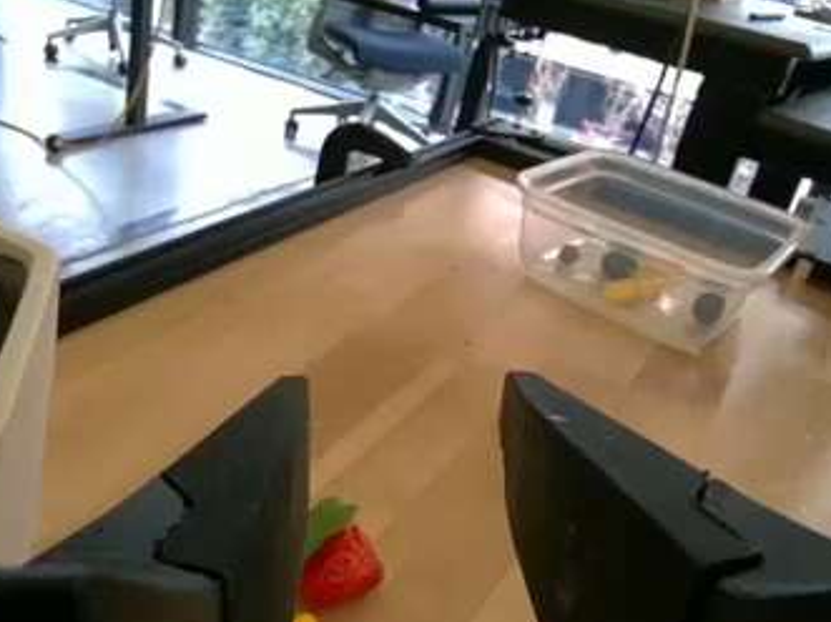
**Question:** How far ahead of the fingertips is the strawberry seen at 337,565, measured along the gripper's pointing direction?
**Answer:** About 14.2 cm.

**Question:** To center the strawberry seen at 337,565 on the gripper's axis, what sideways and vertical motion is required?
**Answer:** 0.8 cm to the left / 14.2 cm down.

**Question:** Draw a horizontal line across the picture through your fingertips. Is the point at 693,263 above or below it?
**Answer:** Above.

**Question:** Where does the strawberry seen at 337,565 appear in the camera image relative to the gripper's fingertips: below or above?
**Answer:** Below.

